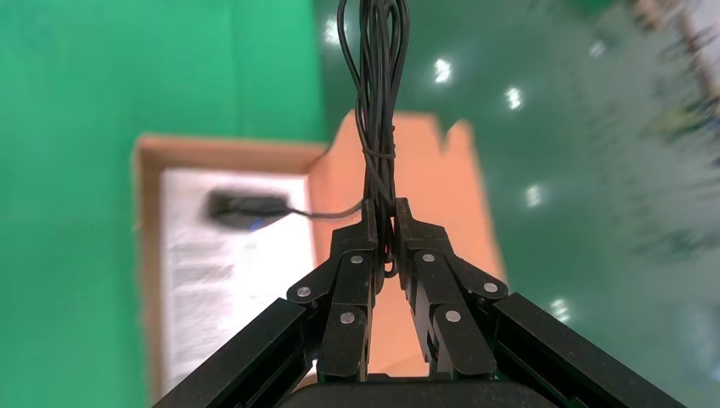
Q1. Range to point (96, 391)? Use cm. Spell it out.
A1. Twenty-seven centimetres

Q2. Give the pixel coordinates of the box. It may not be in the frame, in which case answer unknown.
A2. (229, 255)

